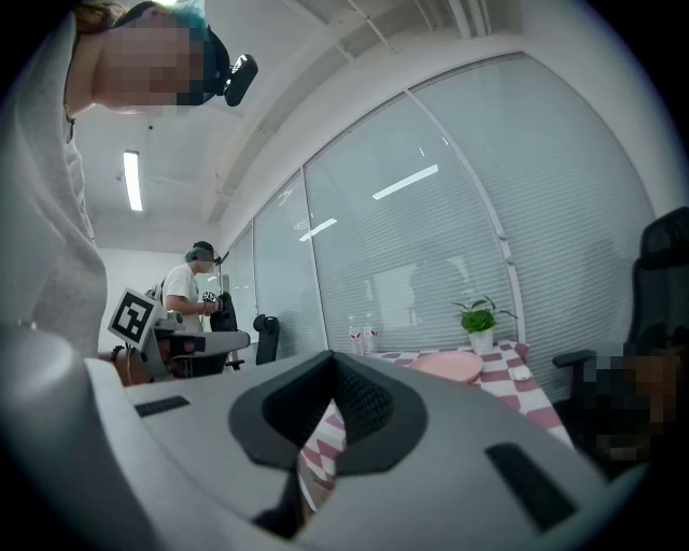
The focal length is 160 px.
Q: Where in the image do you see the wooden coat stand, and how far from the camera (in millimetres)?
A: I'd need a view that shows the wooden coat stand, and this one doesn't.
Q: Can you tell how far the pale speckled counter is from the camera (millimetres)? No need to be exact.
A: This image doesn't seem to have a pale speckled counter in it.
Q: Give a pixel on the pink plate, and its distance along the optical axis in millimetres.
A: (446, 368), 460 millimeters
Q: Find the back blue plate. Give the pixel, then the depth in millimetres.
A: The camera can't see the back blue plate from here.
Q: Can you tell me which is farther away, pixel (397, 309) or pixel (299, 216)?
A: Pixel (299, 216)
